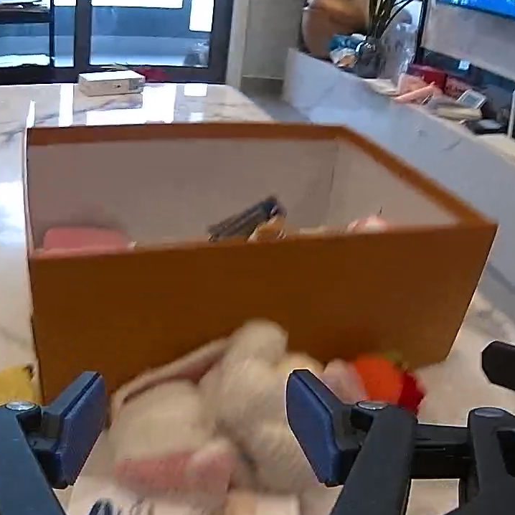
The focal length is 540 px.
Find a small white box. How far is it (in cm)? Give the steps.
Pixel: (107, 82)
Edge pixels: (78, 85), (145, 81)
Apparent span = sqrt((145 - 78)**2 + (85 - 81)**2) = 67 px
Real span ~ 13.0 cm
Distance from the camera = focal length * real span / apparent span = 540 * 13.0 / 67 = 104.8 cm
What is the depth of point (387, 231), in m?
0.287
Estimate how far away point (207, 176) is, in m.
0.468
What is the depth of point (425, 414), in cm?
32.3
